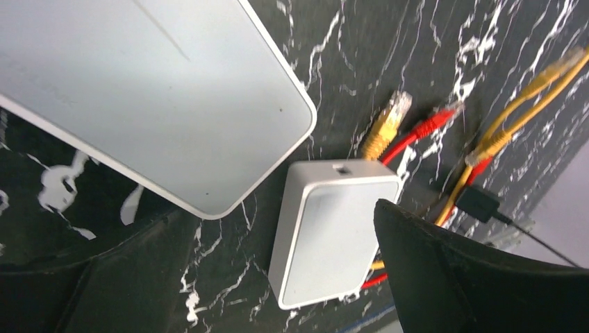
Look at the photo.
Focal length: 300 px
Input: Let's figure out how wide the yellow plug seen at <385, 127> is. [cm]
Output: About 1.5 cm.
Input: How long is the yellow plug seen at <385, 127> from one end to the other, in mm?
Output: About 47 mm.
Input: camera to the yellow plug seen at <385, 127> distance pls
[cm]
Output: About 18.5 cm.
